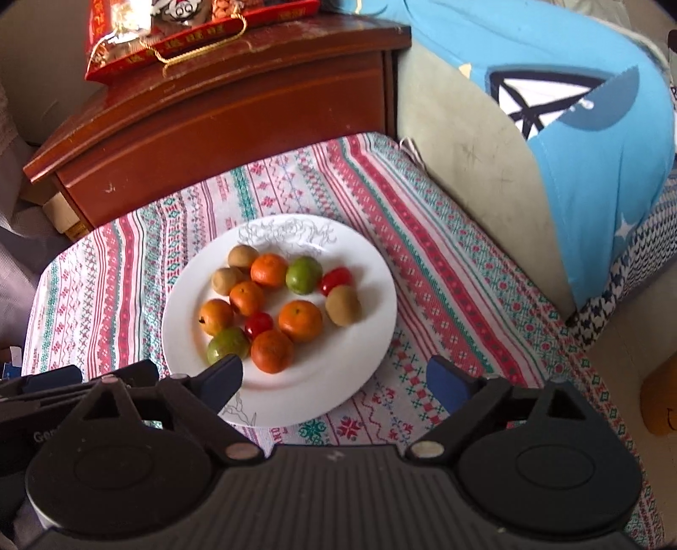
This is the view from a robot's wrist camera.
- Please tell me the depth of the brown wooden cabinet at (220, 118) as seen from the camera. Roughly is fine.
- 0.31 metres, roughly.
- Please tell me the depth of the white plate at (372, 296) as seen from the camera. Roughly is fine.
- 0.26 metres, roughly.
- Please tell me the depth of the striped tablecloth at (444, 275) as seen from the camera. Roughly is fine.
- 0.27 metres, roughly.
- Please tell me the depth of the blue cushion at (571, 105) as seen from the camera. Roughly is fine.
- 0.14 metres, roughly.
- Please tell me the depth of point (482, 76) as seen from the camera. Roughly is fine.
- 0.21 metres, roughly.
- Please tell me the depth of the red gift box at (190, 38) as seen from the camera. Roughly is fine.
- 0.35 metres, roughly.
